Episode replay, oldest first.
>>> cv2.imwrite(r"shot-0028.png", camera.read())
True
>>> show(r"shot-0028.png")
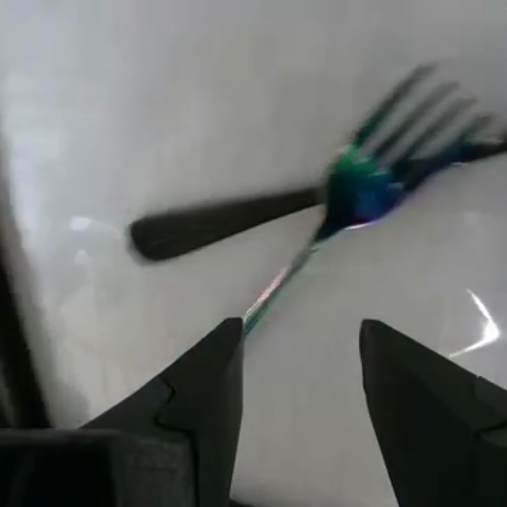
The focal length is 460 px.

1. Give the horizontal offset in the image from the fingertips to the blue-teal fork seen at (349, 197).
right by 17 millimetres
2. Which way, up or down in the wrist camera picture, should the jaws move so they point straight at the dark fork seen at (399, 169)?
up
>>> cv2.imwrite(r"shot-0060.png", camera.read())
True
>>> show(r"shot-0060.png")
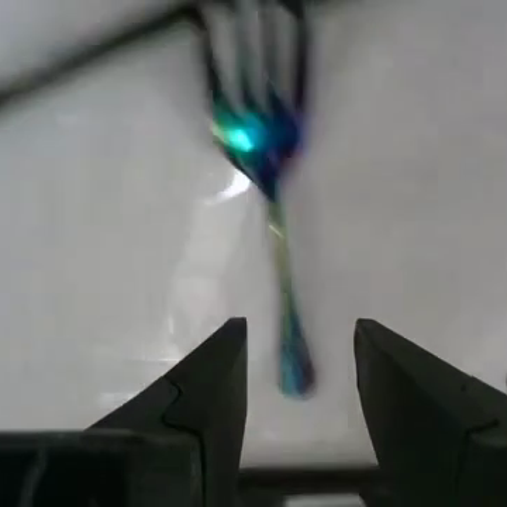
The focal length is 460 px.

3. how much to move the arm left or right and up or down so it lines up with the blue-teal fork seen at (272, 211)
left by 7 millimetres, then up by 23 millimetres
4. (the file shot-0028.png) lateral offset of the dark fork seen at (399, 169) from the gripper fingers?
right by 30 millimetres
